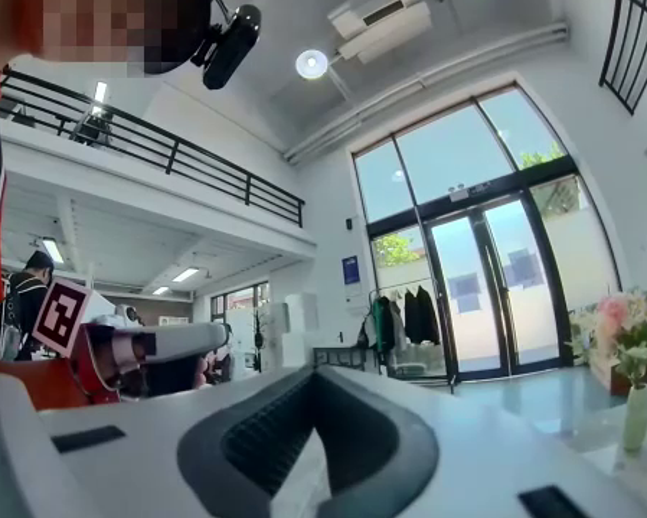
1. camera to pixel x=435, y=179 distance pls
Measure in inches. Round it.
126
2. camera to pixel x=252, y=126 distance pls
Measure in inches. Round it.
150
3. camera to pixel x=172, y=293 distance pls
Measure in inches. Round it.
247
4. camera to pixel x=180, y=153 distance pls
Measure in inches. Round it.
106
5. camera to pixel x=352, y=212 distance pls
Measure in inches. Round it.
146
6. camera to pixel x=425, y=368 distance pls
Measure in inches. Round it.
110
